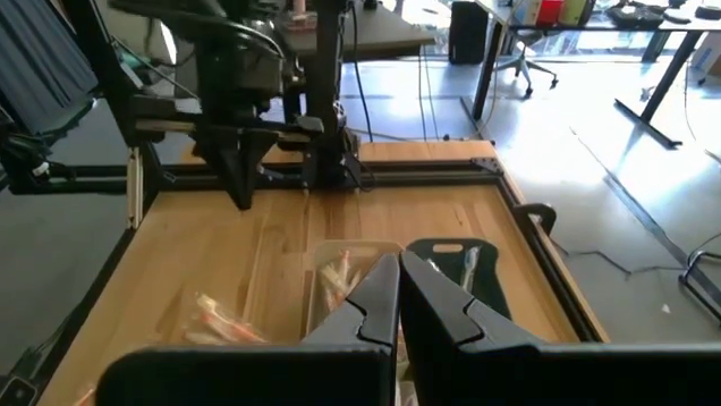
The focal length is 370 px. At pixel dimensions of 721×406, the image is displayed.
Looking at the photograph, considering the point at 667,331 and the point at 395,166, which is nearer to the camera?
the point at 395,166

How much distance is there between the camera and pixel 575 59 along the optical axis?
12.717ft

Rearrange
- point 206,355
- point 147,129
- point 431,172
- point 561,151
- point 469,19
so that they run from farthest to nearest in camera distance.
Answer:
1. point 469,19
2. point 561,151
3. point 431,172
4. point 147,129
5. point 206,355

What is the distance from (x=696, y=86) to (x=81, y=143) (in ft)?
17.153

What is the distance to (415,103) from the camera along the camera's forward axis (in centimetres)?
302.8

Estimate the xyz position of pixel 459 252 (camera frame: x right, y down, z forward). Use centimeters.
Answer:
(15.7, 7.8, 57.6)

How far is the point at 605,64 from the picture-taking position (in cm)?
380.1

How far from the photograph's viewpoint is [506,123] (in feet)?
9.333

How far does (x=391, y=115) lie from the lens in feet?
9.357

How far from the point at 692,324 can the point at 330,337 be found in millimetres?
2038

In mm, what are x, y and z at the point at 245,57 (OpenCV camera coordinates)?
(-103, -131, 329)

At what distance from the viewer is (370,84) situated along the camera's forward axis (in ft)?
10.820

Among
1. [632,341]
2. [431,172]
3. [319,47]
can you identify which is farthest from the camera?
[632,341]

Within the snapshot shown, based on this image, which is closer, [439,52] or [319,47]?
[319,47]

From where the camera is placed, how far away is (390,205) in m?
0.749

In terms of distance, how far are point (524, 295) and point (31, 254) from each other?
2.101 metres

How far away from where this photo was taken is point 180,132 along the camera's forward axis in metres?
0.339

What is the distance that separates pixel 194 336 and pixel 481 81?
271.7 cm

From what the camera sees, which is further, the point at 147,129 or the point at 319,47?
the point at 319,47

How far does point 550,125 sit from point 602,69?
1512 millimetres

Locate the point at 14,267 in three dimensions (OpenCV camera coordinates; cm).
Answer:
(-154.0, 28.5, 164.6)

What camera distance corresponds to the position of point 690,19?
7.289 ft

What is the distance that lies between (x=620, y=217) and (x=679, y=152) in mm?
1066
